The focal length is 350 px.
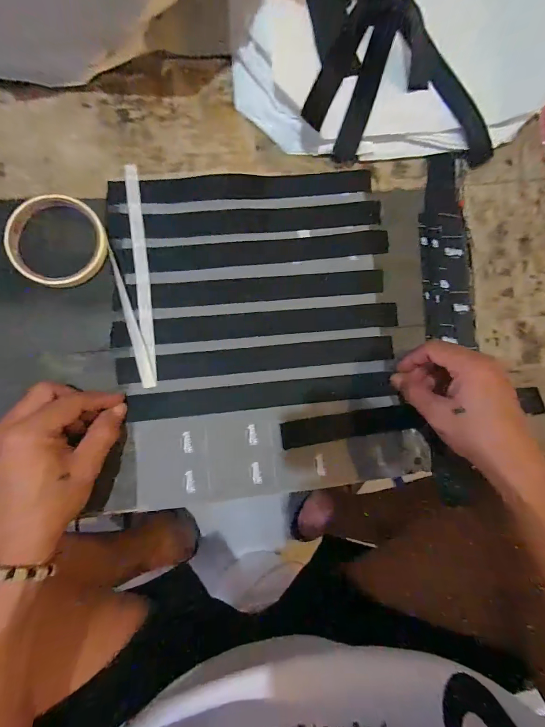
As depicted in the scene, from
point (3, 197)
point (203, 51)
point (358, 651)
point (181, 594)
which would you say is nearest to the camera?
point (358, 651)

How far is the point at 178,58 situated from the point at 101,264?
238mm

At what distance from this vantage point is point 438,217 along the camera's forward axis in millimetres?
386

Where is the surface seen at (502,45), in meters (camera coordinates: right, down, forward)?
(0.274, -0.378, 0.413)

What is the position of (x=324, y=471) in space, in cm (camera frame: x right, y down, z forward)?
(5.0, 10.5, 33.8)

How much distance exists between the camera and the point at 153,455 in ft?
1.068

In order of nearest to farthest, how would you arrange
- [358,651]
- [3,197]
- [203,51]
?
[358,651]
[3,197]
[203,51]

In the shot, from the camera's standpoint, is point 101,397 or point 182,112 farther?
point 182,112

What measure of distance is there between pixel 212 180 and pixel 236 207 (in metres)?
0.035

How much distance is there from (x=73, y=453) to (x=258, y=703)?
0.234 metres

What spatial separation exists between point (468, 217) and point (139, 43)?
15.59 inches

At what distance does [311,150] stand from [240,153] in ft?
0.257

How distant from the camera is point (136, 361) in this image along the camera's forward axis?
331 mm

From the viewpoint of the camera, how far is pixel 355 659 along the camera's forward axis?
0.955 feet

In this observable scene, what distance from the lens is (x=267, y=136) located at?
0.376 metres

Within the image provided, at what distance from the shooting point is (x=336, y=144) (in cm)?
36.7

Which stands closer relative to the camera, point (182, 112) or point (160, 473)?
point (160, 473)

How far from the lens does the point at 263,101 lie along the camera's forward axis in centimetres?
36.4

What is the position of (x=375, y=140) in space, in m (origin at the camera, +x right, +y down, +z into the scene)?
(0.110, -0.239, 0.372)

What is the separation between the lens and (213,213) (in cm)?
36.8

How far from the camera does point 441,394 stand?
30.6cm

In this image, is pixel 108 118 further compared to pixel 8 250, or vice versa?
pixel 108 118

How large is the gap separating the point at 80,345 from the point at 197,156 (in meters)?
0.225
